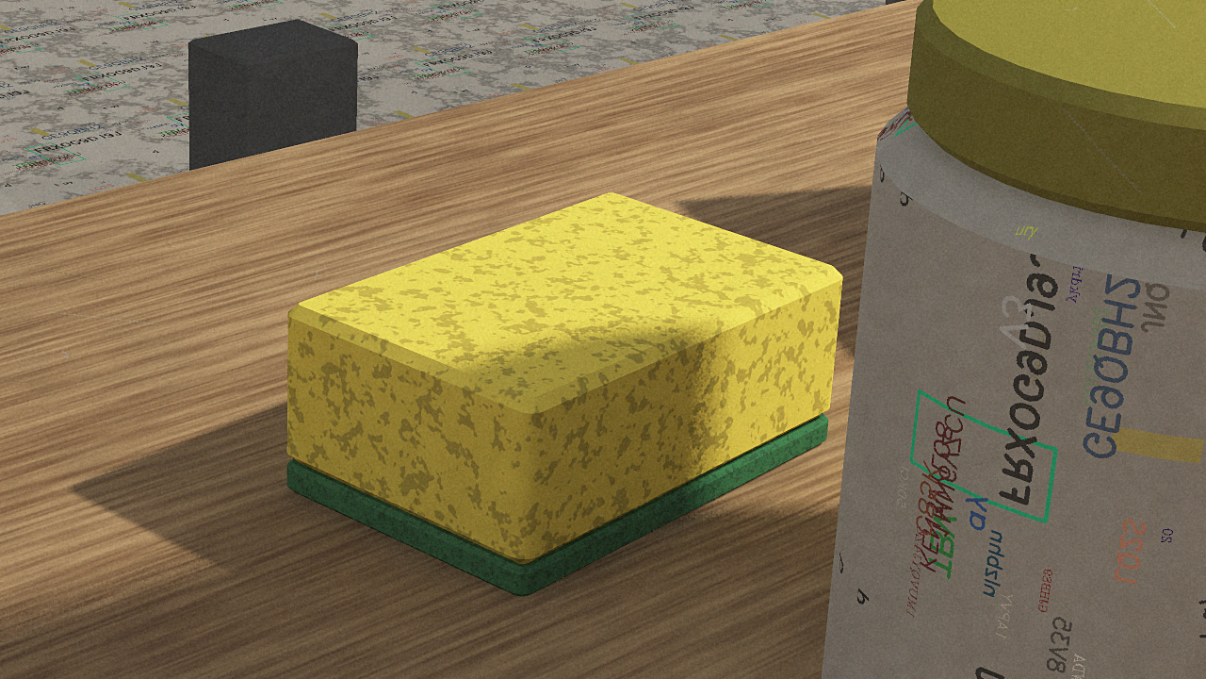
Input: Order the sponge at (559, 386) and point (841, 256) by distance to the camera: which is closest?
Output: Looks like the sponge at (559, 386).
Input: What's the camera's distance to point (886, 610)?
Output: That's 32.7 cm.
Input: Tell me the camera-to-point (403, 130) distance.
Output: Depth: 67.6 cm.
